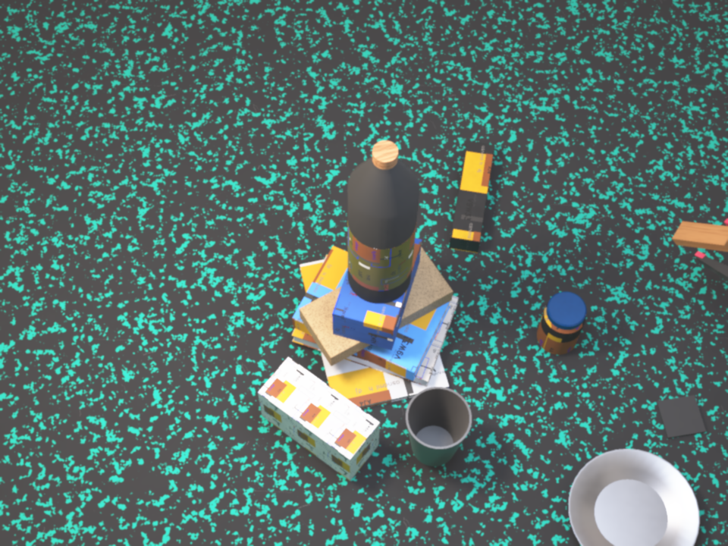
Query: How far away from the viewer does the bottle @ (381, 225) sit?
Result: 1.46 m.
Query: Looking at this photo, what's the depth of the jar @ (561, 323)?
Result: 1.71 m.
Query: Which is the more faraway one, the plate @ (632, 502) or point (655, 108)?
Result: Point (655, 108).
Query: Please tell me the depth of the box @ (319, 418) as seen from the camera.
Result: 1.65 m.
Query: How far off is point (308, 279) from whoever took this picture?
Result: 1.84 m.
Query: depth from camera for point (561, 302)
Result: 1.72 m.
